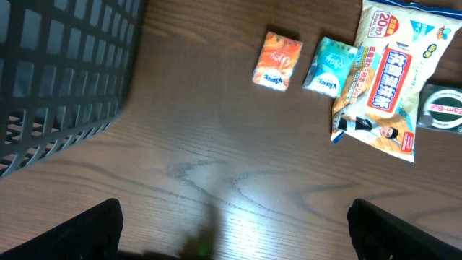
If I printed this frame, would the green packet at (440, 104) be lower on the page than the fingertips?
No
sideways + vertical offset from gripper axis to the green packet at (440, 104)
Right by 30.1 cm, down by 4.2 cm
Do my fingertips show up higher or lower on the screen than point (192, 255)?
Higher
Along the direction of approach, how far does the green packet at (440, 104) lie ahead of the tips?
24.9 cm
